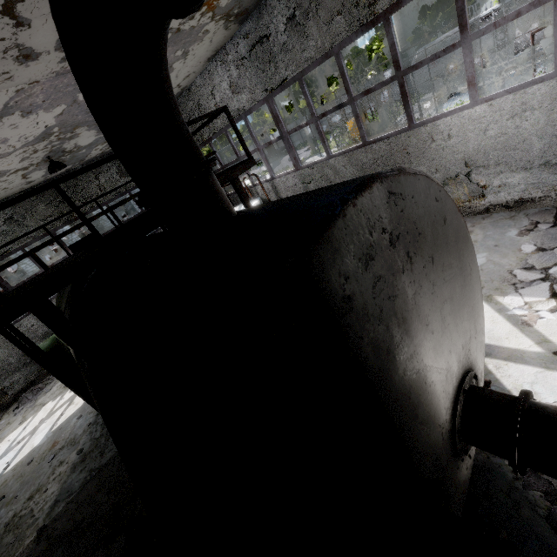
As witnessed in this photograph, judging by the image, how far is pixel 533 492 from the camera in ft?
9.51

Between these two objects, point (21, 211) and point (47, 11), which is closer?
point (47, 11)

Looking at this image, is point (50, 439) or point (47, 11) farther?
point (50, 439)

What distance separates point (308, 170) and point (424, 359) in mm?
8722

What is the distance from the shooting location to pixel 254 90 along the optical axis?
9.02m

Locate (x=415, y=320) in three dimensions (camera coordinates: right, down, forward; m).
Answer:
(0.99, 0.31, 2.02)

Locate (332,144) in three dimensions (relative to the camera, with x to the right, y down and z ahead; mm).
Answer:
(5805, -14582, 30203)

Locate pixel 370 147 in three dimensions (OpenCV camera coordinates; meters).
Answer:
(2.60, -3.71, 7.90)

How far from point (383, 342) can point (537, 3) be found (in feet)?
22.9

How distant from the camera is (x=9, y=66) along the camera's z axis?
4539 mm

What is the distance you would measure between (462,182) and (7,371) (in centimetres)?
1781

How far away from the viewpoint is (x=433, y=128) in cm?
669

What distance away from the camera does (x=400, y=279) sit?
6.05 feet

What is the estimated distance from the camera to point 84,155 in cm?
1188

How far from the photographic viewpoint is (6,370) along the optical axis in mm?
11633

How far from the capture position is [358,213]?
4.90 ft

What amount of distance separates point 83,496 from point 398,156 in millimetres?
10845

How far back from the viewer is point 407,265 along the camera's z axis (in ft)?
6.26

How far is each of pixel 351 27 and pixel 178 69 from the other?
5.19 m

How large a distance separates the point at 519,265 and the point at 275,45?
8.15 m

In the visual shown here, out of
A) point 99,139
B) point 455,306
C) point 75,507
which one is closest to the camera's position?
point 455,306

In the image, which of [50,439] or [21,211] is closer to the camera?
[50,439]

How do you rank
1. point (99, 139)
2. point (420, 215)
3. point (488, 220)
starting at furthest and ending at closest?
point (99, 139) > point (488, 220) > point (420, 215)
